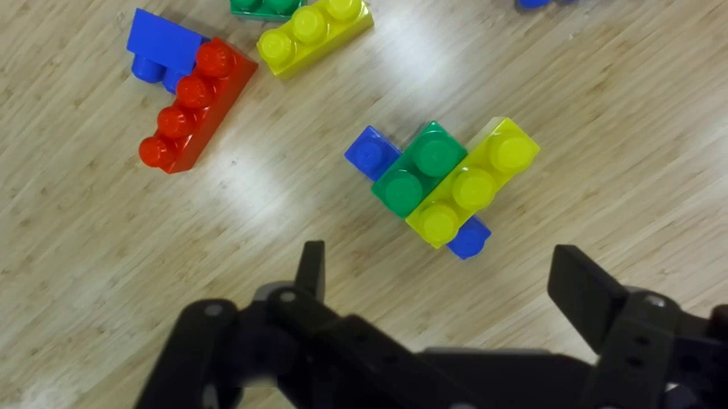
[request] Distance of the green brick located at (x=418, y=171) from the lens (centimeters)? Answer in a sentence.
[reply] The camera sees the green brick located at (x=418, y=171) at a depth of 27.1 centimeters.
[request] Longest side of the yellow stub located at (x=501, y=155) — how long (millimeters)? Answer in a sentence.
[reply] Taking its longest dimension, the yellow stub located at (x=501, y=155) measures about 89 millimeters.
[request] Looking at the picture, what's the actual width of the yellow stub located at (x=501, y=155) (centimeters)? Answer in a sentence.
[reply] Side to side, the width of the yellow stub located at (x=501, y=155) is about 3.2 centimeters.
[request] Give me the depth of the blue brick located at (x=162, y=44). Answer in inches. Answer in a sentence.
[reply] Measured from the camera, the blue brick located at (x=162, y=44) is 14.2 inches away.
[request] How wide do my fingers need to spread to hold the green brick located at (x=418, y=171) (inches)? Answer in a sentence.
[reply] In reality, the green brick located at (x=418, y=171) is 1.2 inches wide.
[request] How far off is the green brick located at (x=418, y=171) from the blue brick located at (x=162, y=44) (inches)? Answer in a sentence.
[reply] The actual distance between the blue brick located at (x=162, y=44) and the green brick located at (x=418, y=171) is close to 10.1 inches.
